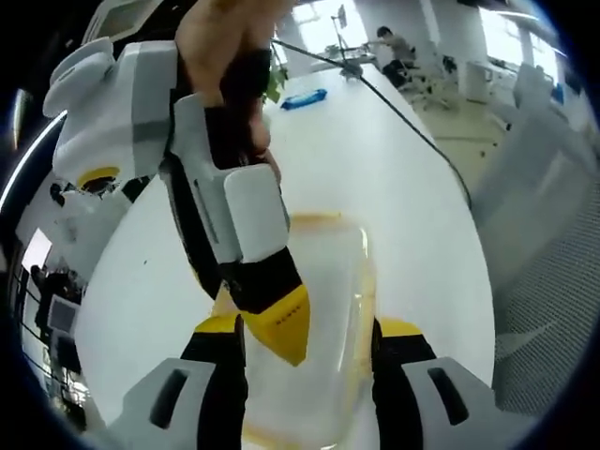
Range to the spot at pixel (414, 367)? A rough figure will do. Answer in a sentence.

It's roughly 0.05 m from the lens.

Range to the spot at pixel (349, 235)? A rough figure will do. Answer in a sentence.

It's roughly 0.23 m from the lens.

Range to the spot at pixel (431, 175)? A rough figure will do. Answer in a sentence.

It's roughly 0.25 m from the lens.

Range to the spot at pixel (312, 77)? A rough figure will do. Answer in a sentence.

It's roughly 1.22 m from the lens.

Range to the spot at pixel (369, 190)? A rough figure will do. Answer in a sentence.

It's roughly 0.27 m from the lens.

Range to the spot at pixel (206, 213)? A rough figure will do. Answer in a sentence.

It's roughly 0.07 m from the lens.

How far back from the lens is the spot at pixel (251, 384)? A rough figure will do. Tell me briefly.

Close to 0.15 m.

